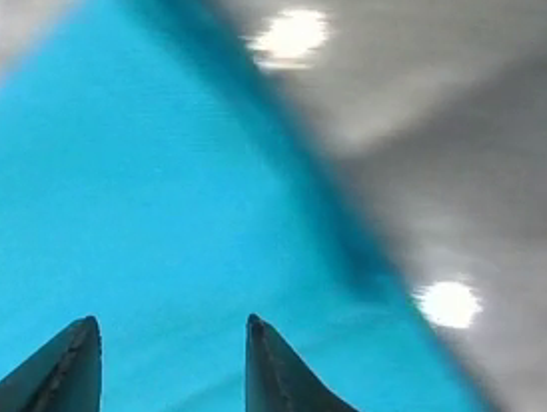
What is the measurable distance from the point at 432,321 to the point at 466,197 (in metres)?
0.032

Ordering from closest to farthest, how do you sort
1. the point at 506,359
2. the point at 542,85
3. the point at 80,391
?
the point at 80,391, the point at 542,85, the point at 506,359

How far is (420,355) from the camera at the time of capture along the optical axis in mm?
194

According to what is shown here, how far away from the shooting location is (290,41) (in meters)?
0.181

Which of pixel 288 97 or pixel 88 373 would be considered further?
pixel 288 97

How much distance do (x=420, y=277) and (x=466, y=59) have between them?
0.051 m

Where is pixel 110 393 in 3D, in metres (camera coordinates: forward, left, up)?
(0.226, 0.048, -0.055)

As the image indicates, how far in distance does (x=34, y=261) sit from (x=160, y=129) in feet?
0.191

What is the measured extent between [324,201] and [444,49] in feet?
0.144

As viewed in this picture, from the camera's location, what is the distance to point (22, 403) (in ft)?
0.320

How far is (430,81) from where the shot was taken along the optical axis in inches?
6.87

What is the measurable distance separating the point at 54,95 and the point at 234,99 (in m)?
0.050

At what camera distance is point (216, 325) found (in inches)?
8.23

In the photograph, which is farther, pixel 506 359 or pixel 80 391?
pixel 506 359

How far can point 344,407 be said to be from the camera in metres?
0.102

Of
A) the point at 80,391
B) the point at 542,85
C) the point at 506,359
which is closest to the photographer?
the point at 80,391

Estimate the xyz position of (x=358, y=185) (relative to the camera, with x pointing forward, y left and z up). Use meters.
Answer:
(0.186, -0.019, 0.005)

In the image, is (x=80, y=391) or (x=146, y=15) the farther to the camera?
(x=146, y=15)

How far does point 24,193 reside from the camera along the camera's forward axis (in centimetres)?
21.5

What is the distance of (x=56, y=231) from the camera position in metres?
0.215

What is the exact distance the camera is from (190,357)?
215 millimetres

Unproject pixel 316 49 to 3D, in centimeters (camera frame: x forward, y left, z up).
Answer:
(17.9, -0.9, 3.5)

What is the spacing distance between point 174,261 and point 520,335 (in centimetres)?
8.7
